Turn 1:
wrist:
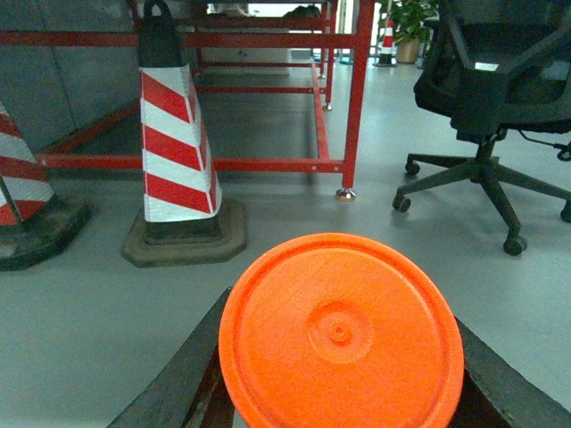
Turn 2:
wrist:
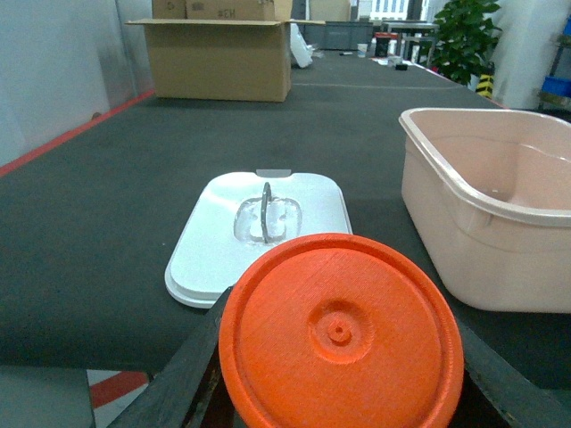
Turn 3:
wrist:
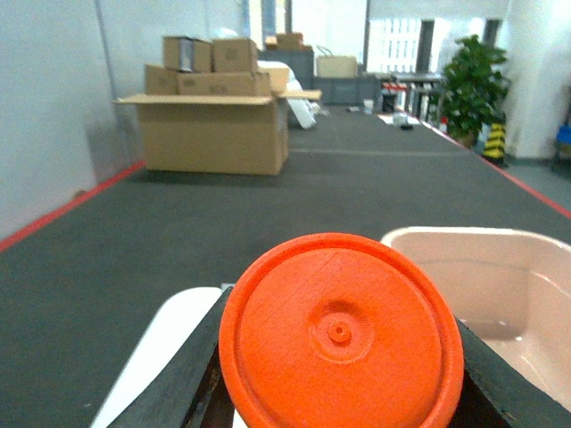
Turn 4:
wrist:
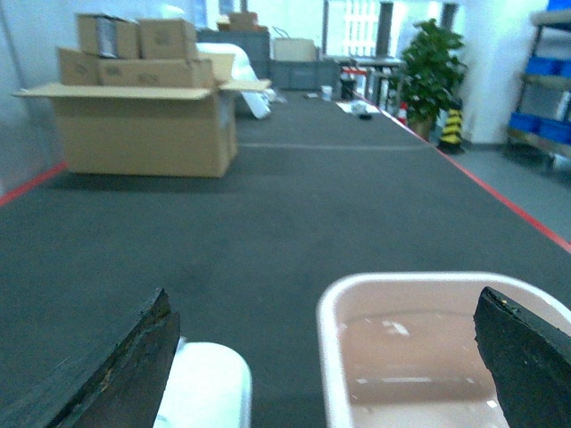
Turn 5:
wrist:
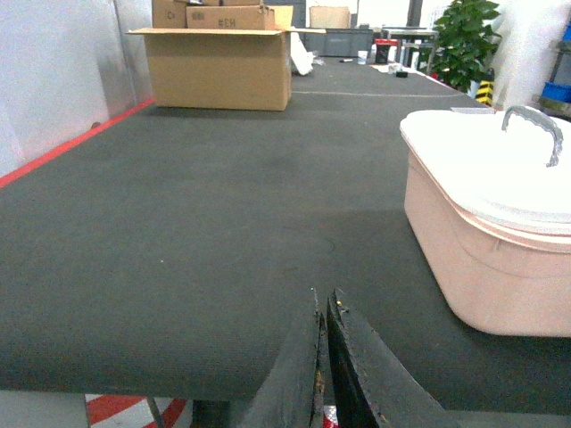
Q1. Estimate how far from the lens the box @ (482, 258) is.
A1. 0.320 meters

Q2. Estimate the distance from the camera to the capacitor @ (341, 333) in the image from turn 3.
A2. 0.067 meters

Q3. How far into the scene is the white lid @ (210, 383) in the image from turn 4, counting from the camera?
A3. 0.411 meters

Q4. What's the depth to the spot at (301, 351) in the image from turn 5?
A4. 0.076 meters

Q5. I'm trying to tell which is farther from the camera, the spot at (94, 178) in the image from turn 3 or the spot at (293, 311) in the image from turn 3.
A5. the spot at (94, 178) in the image from turn 3

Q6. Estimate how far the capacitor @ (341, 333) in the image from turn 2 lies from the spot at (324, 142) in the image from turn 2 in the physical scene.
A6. 0.843 meters

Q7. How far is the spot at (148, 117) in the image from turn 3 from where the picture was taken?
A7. 1.140 meters

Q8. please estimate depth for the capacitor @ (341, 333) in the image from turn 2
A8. 0.066 meters

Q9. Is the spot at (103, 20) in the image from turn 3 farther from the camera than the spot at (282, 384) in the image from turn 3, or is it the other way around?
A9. the spot at (103, 20) in the image from turn 3

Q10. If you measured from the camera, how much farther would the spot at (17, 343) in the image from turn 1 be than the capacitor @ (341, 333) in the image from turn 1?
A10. 0.723 meters

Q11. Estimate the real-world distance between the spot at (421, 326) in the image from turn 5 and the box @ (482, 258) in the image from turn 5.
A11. 0.109 meters

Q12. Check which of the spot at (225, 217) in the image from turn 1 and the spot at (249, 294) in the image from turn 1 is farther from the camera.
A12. the spot at (225, 217) in the image from turn 1

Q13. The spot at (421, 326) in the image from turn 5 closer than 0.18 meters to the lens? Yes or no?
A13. no

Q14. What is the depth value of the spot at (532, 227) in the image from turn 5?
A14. 0.276 meters

